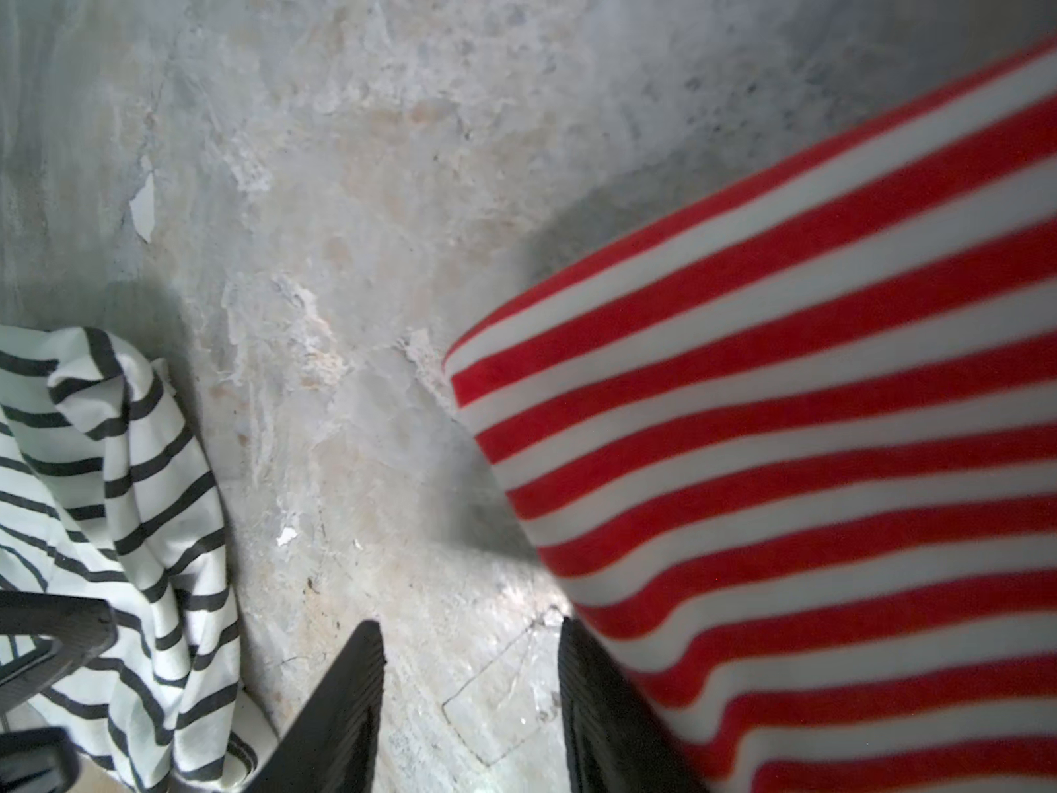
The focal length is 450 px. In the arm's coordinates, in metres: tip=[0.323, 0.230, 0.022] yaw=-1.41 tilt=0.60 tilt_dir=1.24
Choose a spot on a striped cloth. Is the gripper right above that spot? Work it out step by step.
Striped cloth: at (832, 425)
Going straight down, the gripper lands at: (495, 601)
Error right in the picture ≈ 0.055 m
Error up in the picture ≈ 0.052 m
Picture right, in the arm's axes = (cos(yaw), sin(yaw)) = (cos(-1.41), sin(-1.41)) = (0.160, -0.987)
Picture up, in the arm's axes = (-sin(yaw), cos(yaw)) = (0.987, 0.160)
Move = error right · picture right + error up · picture up = 0.055 · (0.160, -0.987) + 0.052 · (0.987, 0.160) = (0.060, -0.046) m
Goal = tip + move = (0.323, 0.230) + (0.060, -0.046) = (0.383, 0.184) m
Length of the move = √(0.060² + (-0.046)²) = 0.076 m
Lined up (within 0.02 m)? 0.076 ≥ 0.02, so no
